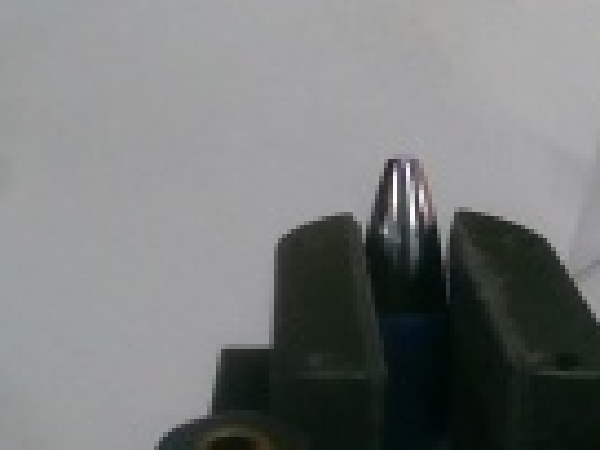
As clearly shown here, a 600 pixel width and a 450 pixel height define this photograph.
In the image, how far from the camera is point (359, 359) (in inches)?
3.07

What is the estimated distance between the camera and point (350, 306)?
0.284 feet

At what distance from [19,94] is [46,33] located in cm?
3.3

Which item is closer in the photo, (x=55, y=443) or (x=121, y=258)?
(x=55, y=443)

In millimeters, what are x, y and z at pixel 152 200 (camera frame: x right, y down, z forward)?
(-48, -8, 313)

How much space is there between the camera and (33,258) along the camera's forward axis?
30.1 centimetres

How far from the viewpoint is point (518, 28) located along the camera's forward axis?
0.360 meters

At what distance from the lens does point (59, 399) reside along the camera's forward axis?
0.884ft

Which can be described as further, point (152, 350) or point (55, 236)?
point (55, 236)

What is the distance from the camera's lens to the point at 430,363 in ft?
0.315

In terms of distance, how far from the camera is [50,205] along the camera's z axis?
12.39 inches

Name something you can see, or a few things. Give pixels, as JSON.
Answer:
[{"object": "pen", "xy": [403, 377]}]

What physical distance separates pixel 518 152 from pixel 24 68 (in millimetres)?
182

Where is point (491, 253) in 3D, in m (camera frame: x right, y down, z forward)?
(0.019, 0.003, 0.094)

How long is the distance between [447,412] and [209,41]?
0.932 feet

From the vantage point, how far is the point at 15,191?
319 millimetres

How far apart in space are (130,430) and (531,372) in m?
0.204

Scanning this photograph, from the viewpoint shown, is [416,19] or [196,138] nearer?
[196,138]
